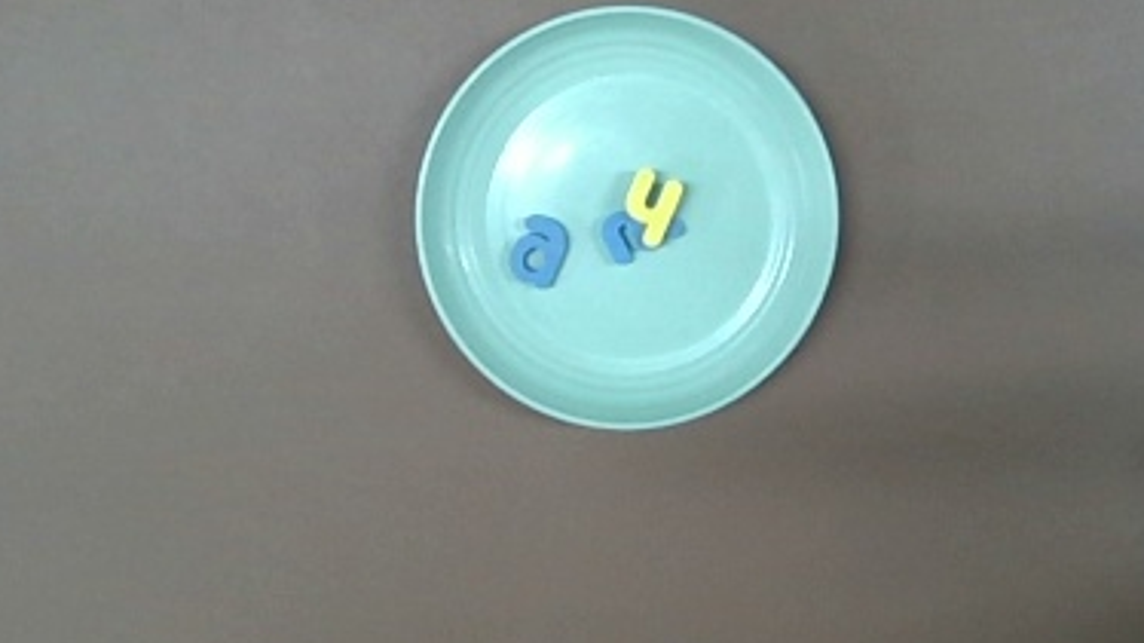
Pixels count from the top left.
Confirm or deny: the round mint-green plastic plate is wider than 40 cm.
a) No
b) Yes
a)
